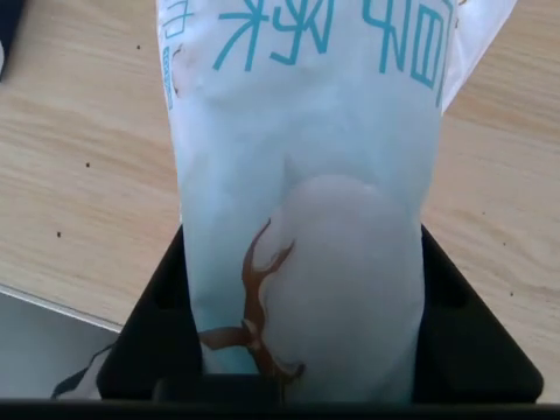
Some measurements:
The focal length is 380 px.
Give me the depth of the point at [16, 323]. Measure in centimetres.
24

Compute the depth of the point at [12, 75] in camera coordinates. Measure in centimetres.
27

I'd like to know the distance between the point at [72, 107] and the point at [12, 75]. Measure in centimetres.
6

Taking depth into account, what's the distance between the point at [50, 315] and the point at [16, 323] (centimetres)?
2

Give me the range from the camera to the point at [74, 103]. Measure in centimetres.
27

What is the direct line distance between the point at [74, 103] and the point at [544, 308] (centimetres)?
34

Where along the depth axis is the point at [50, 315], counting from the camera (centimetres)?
24

